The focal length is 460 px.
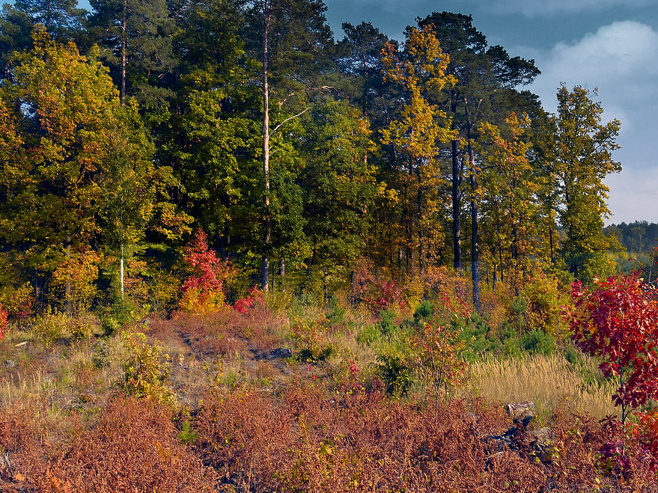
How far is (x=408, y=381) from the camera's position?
321 inches

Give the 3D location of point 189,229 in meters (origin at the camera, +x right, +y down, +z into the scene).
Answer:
(-6.48, -0.81, 21.03)

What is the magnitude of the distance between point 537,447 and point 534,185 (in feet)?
68.0

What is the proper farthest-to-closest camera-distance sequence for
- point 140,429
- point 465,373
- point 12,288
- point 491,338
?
point 12,288 → point 491,338 → point 465,373 → point 140,429

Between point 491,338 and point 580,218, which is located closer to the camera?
point 491,338

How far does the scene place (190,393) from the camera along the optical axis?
27.9ft

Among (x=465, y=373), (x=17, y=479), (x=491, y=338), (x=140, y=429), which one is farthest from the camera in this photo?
(x=491, y=338)

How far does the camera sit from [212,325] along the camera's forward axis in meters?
14.7

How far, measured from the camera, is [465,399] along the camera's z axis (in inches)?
302

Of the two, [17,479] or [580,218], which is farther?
[580,218]

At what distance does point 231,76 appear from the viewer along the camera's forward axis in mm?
24023

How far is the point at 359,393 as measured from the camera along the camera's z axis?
7502 mm

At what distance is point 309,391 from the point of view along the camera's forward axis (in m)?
7.99

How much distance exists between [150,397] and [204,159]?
17.2 metres

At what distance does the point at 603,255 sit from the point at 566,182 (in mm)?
4542

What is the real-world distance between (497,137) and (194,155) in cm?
1530

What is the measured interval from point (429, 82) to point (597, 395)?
1748 cm

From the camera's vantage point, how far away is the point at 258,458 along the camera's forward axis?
5.48 metres

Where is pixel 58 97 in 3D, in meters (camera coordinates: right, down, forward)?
(-10.95, -6.04, 17.90)

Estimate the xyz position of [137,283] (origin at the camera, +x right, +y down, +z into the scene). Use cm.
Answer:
(-782, 152, 1835)

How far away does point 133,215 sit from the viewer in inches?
672

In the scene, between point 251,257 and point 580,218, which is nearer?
point 251,257

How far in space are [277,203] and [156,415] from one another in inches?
561
